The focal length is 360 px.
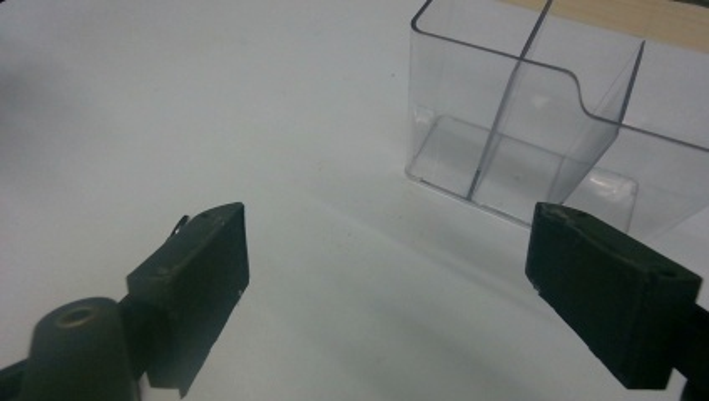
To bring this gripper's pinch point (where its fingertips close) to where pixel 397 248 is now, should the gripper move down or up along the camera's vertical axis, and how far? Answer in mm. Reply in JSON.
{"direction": "down", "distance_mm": 21}

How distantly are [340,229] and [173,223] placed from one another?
0.105 meters

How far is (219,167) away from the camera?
0.245 meters

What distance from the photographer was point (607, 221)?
0.170m

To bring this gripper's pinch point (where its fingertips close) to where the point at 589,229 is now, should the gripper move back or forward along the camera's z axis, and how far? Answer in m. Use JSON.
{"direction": "back", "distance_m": 0.033}

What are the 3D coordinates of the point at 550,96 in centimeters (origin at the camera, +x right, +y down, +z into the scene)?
(7.1, -3.8, 13.1)

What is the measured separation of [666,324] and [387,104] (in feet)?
0.721

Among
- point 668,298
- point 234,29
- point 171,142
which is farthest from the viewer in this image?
point 234,29

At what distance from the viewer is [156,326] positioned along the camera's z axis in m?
0.062

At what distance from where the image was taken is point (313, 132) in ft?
0.831

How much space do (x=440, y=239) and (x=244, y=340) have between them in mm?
117

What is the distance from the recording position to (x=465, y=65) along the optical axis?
13.9cm

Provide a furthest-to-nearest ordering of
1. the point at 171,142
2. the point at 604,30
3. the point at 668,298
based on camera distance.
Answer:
the point at 604,30 → the point at 171,142 → the point at 668,298

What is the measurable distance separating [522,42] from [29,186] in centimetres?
37.5

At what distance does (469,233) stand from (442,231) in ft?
0.049

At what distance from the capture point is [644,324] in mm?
64

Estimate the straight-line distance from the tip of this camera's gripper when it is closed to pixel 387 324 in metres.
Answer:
0.092

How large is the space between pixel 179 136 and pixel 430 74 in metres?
0.193

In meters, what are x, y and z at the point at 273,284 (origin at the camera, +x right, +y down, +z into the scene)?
(-0.044, 0.047, 0.200)

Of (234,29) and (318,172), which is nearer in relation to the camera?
(318,172)

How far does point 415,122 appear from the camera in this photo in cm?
18.4

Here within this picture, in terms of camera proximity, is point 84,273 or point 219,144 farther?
point 219,144

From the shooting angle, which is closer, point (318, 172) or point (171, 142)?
point (318, 172)

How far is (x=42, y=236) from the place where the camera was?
0.746 feet

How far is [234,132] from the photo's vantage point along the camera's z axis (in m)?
0.260

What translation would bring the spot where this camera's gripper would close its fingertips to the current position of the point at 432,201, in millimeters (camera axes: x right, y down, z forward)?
(38, -6, 106)

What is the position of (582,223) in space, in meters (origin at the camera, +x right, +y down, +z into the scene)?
(0.052, 0.005, 0.082)
